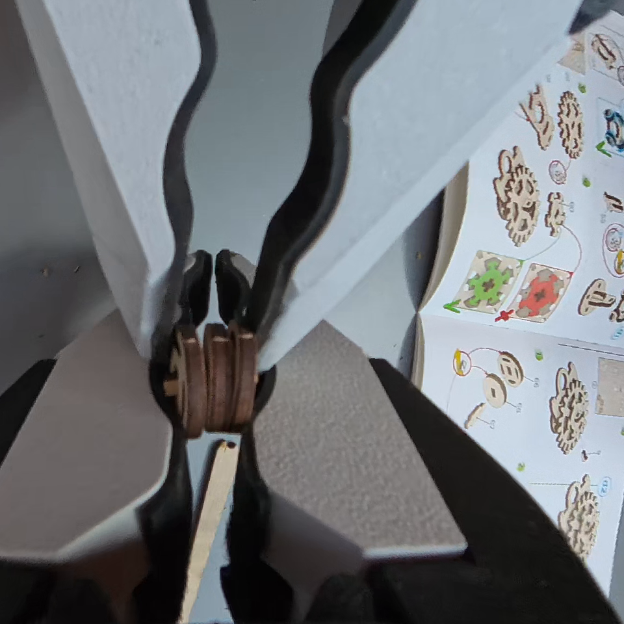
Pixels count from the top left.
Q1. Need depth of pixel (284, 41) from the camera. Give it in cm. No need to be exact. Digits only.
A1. 18

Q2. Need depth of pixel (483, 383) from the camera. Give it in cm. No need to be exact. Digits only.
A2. 23

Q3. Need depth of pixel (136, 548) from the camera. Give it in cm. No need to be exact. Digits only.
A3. 7

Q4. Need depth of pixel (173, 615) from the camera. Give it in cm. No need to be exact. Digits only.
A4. 17

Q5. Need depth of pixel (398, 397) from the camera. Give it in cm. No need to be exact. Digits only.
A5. 9

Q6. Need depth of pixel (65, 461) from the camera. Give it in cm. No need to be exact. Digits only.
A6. 7

